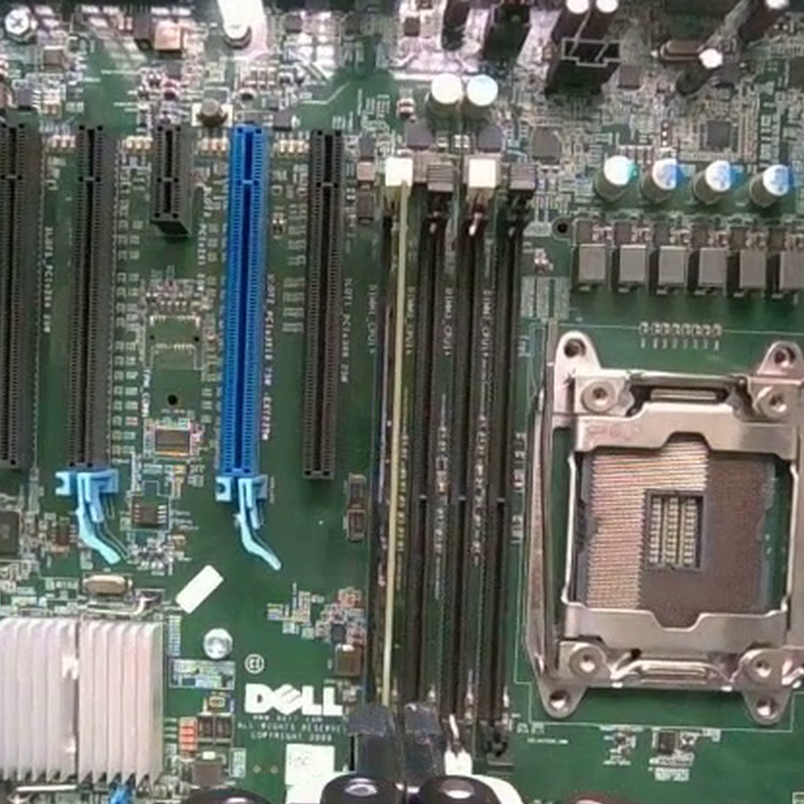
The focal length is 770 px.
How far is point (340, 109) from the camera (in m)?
0.203
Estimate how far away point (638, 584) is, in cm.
20.2
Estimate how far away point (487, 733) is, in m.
0.202
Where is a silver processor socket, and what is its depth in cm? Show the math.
Location: (673, 516)
Edges: (670, 688), (679, 374)
Apparent size = √((679 − 670)² + (688 − 374)²) = 314 px
Actual size ≈ 8.3 cm
Depth = focal length × actual size / apparent size = 770 × 8.3 / 314 = 20.4 cm
